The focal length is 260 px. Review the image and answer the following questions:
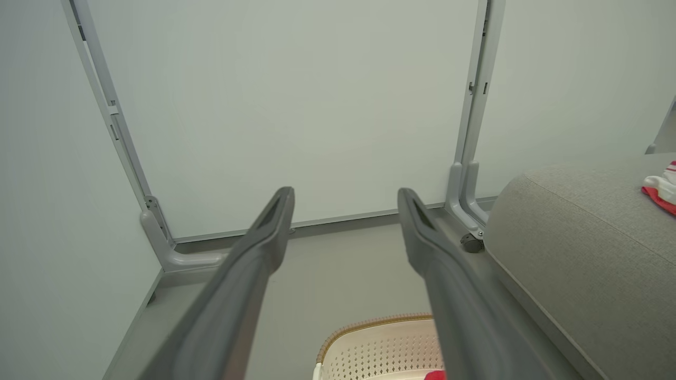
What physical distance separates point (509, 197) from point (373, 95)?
0.434 meters

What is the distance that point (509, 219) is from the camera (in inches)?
23.09

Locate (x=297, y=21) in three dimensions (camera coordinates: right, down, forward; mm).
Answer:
(-100, -391, 618)

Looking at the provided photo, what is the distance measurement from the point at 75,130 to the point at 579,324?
0.955 m

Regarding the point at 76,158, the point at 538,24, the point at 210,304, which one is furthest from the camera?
the point at 538,24

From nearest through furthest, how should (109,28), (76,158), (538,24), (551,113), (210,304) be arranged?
(210,304) → (76,158) → (109,28) → (538,24) → (551,113)

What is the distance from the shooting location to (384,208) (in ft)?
2.985

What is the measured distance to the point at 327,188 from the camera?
0.830 metres

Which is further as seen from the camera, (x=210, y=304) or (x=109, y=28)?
(x=109, y=28)

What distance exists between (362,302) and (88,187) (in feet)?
2.111

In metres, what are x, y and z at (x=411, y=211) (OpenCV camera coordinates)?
(0.027, 0.011, 0.096)

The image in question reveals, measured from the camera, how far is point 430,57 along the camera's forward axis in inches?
28.31

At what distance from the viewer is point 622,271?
0.368 meters

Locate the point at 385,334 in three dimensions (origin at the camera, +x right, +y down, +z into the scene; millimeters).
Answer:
(88, 280, 472)

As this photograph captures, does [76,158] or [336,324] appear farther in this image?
[336,324]

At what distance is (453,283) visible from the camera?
0.070 meters

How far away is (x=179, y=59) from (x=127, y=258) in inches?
18.54

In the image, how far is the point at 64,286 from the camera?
38.9cm

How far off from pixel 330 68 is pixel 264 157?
307 millimetres

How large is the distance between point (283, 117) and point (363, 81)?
0.242m

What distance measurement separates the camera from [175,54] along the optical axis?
594mm

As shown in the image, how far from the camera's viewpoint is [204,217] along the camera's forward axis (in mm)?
789
